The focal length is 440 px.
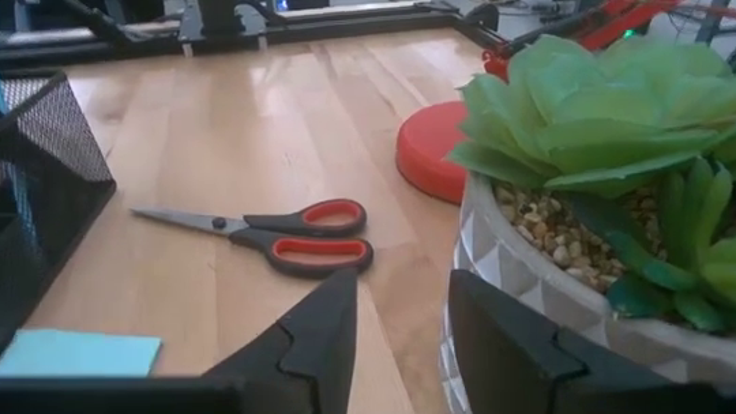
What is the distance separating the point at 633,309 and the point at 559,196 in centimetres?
4.7

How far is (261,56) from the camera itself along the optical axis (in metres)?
0.65

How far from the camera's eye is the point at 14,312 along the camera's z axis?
0.804 feet

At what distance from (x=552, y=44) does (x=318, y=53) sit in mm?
531

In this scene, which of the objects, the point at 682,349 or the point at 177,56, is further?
the point at 177,56

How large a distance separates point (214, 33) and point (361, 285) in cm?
54.8

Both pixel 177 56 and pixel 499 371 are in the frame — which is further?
pixel 177 56

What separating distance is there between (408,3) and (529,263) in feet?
2.59

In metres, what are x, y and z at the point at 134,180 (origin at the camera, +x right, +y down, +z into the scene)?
(-0.205, -0.023, 0.383)

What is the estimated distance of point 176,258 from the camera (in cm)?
29.9

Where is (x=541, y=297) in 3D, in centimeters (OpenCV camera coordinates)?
(4.5, 2.4, 11.4)

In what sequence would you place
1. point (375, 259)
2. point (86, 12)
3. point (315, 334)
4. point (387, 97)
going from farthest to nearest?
point (86, 12) → point (387, 97) → point (375, 259) → point (315, 334)

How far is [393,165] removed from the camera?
0.40 metres

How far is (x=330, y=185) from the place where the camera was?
1.210 ft

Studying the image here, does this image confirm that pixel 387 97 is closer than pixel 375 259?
No

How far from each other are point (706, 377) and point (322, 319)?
3.48 inches

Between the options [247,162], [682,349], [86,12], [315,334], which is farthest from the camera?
[86,12]

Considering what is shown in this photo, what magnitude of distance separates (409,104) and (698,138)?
0.41 meters

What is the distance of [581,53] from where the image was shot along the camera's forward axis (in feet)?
0.52

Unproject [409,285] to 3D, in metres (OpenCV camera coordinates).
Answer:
(0.026, 0.049, 0.275)

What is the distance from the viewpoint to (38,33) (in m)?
0.71

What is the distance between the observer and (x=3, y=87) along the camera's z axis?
30.7 cm

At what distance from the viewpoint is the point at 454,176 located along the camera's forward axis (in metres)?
0.34
